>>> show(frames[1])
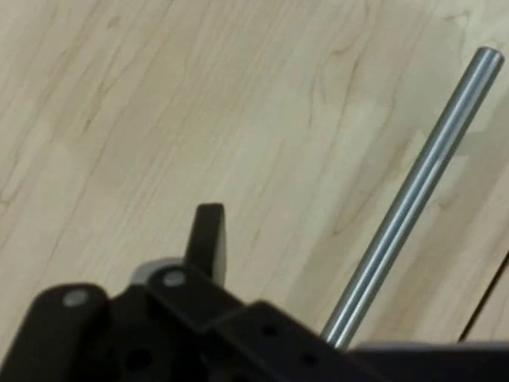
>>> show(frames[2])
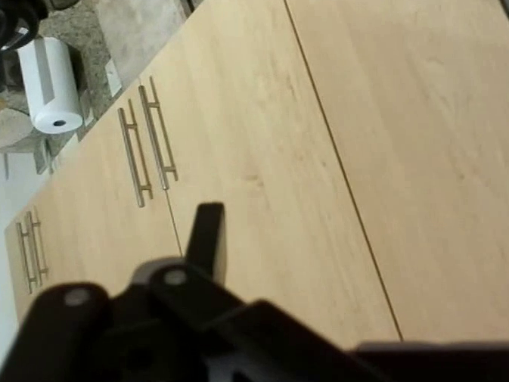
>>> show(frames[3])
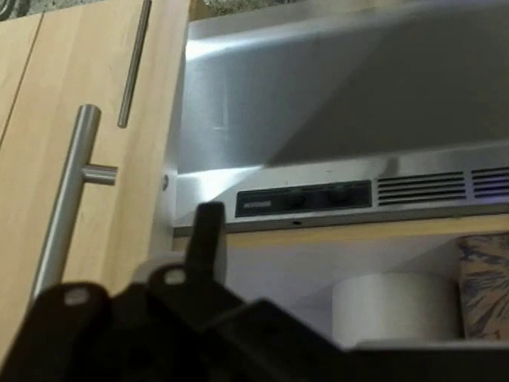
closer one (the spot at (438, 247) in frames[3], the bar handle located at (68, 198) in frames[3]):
The spot at (438, 247) in frames[3].
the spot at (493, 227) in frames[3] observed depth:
501 millimeters.
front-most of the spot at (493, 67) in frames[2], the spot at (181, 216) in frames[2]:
The spot at (493, 67) in frames[2].
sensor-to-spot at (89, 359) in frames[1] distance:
95 millimeters.
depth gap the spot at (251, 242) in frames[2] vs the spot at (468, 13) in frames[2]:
284 millimeters.
